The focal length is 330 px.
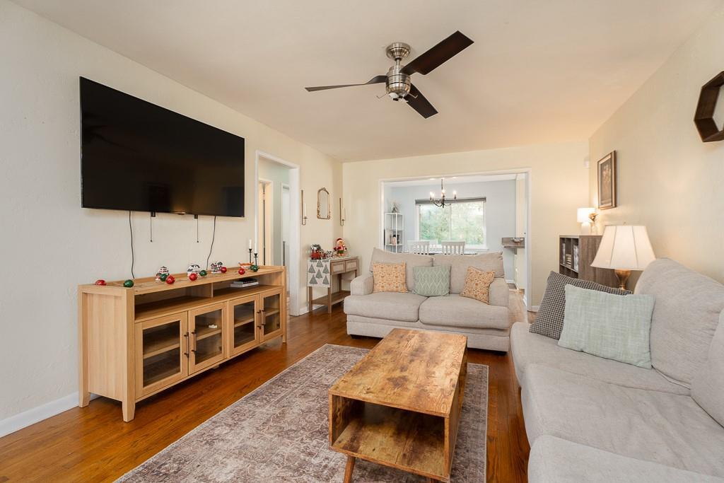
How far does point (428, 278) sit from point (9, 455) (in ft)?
11.1

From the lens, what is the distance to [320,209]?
205 inches

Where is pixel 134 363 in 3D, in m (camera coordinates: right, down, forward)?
(-1.43, 0.77, 2.04)

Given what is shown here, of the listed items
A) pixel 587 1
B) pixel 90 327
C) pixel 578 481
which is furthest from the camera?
pixel 90 327

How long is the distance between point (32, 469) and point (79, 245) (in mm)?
1291

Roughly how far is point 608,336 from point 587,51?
2.01 m

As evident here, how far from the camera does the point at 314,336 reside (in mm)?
3695

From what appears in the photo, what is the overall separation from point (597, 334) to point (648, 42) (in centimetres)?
206

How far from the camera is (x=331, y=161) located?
5590 mm

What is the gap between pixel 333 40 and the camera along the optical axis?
2209mm

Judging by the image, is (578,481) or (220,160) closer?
(578,481)

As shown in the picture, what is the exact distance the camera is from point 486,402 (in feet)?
7.29

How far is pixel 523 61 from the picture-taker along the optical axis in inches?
97.6

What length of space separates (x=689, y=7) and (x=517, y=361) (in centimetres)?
232

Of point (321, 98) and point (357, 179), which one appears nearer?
point (321, 98)

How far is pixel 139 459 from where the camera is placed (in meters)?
1.65

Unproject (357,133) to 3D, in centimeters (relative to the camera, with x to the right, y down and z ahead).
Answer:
(-6, -141, 423)

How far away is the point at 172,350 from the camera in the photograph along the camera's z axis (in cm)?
232

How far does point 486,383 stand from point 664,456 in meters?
1.52

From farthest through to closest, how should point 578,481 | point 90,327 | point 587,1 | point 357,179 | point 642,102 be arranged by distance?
point 357,179, point 642,102, point 90,327, point 587,1, point 578,481

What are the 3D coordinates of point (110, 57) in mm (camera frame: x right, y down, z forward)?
(-1836, -1343, 2375)

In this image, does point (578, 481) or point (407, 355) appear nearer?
point (578, 481)

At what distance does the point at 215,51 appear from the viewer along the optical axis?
236 centimetres
